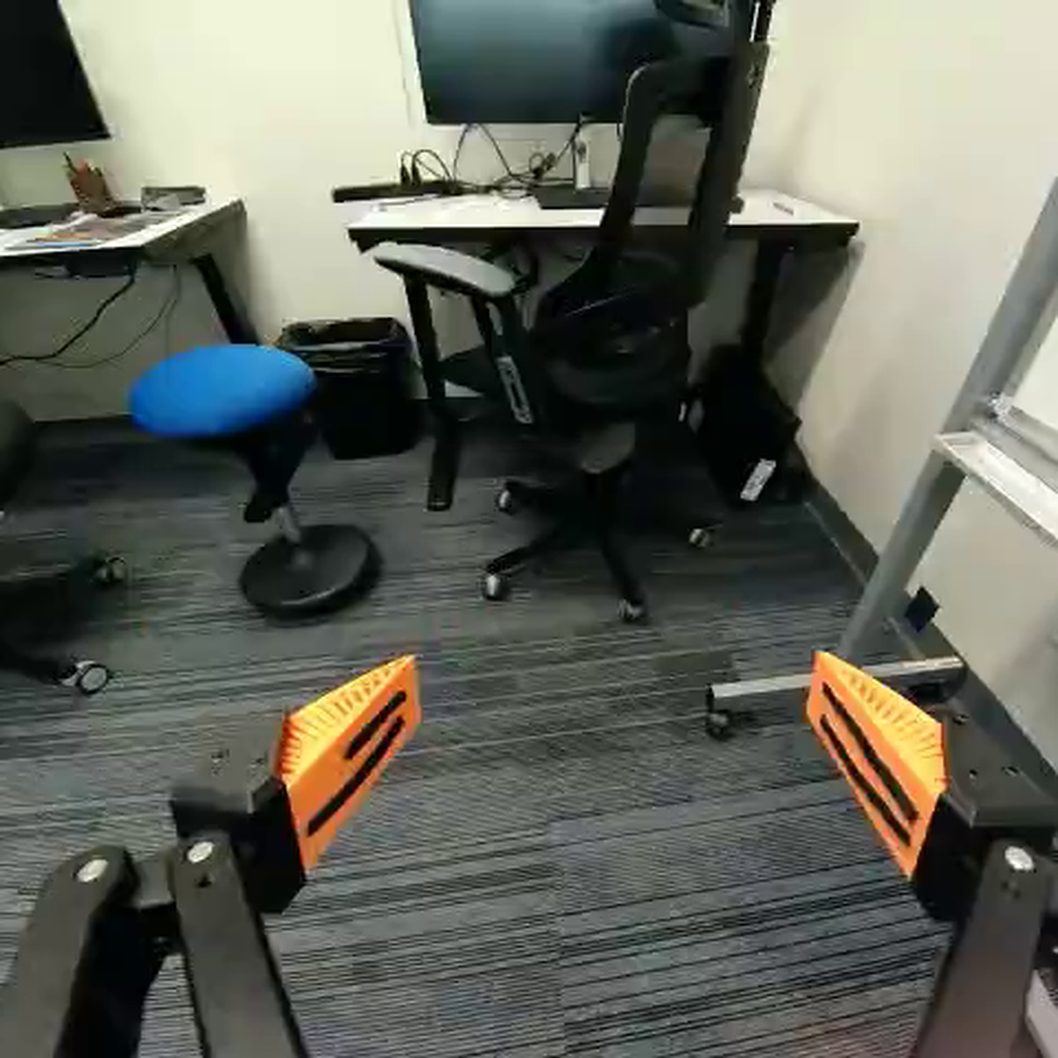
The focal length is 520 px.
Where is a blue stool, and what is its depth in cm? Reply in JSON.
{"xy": [236, 397], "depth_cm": 92.1}
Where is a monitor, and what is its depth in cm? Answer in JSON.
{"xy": [501, 60], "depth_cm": 119.5}
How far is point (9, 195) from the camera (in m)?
1.366
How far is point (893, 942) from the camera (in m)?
0.801
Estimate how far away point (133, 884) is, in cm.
10.0
